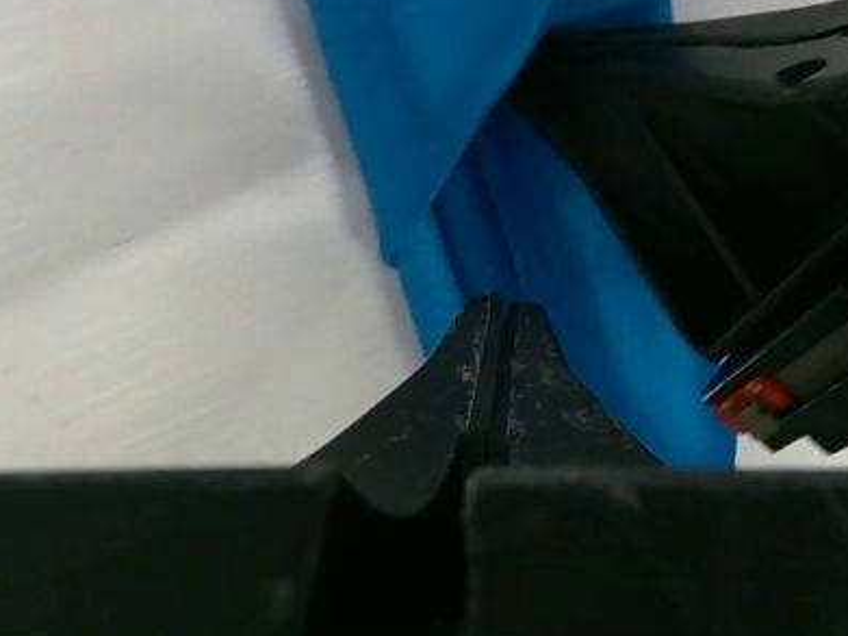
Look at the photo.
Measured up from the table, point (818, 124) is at 9 centimeters.
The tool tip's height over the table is 6 centimeters.
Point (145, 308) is 0 centimeters above the table.
